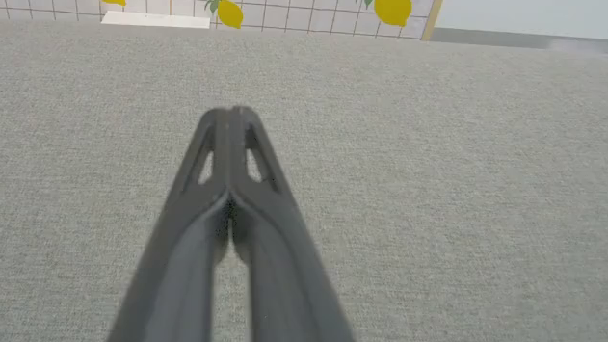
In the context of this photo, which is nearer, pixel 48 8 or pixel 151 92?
pixel 151 92

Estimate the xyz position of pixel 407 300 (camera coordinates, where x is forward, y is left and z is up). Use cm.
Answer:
(25.0, -4.8, -6.0)

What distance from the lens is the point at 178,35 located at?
0.431 metres

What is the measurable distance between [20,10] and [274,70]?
2.519ft

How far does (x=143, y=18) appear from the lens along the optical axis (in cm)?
89.1

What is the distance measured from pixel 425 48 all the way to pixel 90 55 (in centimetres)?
32.4

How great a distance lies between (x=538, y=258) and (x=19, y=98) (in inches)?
13.43

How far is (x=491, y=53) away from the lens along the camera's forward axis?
494mm

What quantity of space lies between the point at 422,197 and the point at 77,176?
205 millimetres

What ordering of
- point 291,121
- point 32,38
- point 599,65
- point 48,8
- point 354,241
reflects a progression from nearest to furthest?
point 354,241 → point 291,121 → point 32,38 → point 599,65 → point 48,8

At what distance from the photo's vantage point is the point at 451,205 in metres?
0.301

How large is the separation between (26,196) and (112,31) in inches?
9.13

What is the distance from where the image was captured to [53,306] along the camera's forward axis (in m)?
0.210

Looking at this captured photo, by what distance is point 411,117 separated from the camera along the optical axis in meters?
0.364

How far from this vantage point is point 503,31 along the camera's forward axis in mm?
1261

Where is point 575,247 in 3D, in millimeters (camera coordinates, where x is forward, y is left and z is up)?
(296, -147, -40)

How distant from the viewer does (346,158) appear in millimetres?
316

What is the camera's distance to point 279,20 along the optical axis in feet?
3.137

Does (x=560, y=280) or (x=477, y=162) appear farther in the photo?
(x=477, y=162)

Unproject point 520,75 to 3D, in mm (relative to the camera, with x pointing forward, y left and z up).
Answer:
(455, -194, 88)

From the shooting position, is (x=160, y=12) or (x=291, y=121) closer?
(x=291, y=121)

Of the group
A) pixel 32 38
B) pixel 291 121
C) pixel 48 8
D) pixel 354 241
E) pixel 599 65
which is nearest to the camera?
pixel 354 241

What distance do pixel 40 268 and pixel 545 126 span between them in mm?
360
